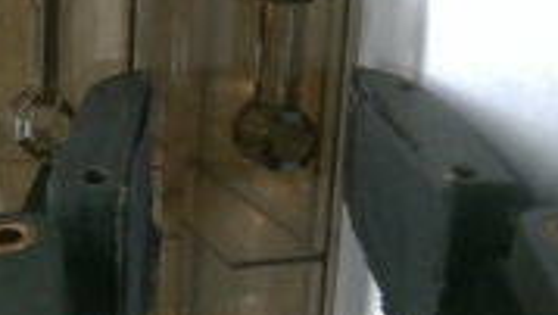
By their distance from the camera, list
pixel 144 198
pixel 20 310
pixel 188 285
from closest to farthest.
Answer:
pixel 20 310
pixel 144 198
pixel 188 285

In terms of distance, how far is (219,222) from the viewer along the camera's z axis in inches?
4.09

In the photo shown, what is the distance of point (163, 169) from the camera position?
99 mm

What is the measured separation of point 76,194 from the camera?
66 millimetres

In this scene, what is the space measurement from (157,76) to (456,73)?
42 mm

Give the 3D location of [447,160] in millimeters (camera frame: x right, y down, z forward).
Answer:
(17, 0, 72)

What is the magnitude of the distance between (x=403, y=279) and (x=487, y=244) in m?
0.013

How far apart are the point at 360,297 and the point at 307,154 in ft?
0.076

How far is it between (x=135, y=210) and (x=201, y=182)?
28 mm

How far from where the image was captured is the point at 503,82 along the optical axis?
0.303 ft

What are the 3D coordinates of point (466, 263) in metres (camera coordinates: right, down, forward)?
(0.018, 0.010, 0.071)

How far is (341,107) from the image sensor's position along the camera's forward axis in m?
0.101

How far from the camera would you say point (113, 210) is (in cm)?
6.7

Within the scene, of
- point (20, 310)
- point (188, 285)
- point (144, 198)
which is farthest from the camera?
point (188, 285)

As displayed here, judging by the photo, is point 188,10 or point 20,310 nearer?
point 20,310

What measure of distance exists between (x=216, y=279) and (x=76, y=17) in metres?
0.046

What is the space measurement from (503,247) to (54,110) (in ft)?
0.181

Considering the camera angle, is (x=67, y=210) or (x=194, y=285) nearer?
(x=67, y=210)

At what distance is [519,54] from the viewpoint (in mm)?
90

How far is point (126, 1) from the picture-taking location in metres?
0.090

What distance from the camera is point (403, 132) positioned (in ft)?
0.259

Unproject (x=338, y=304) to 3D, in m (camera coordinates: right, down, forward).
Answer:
(0.009, 0.023, 0.111)
